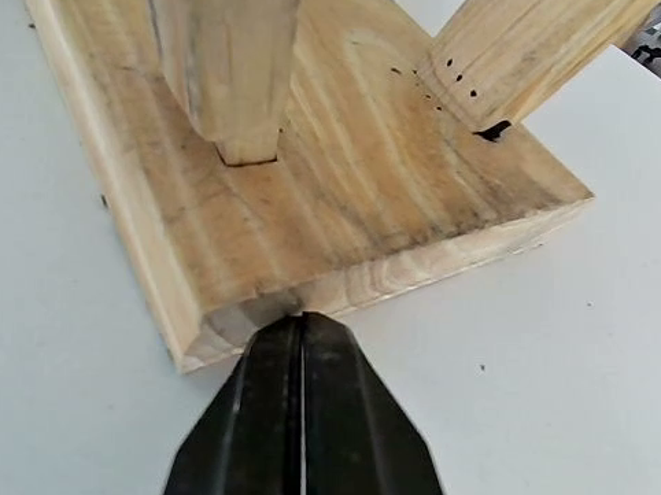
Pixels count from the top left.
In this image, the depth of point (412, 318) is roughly 12.3 cm.
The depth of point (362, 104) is 13.4 cm.
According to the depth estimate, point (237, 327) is 8.6 cm from the camera.
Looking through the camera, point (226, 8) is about 7.2 cm away.
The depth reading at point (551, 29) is 13.1 cm.
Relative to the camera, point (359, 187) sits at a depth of 10.9 cm.
